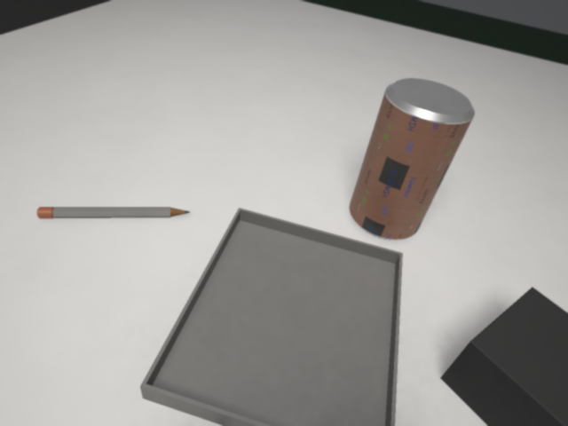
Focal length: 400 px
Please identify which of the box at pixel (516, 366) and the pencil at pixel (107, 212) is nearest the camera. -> The box
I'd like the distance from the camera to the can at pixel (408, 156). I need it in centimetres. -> 29.4 cm
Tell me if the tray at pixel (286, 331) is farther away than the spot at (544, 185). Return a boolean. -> False
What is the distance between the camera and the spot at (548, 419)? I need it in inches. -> 8.1 in
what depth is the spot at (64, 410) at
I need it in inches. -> 8.6 in
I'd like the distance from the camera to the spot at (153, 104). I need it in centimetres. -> 47.6 cm
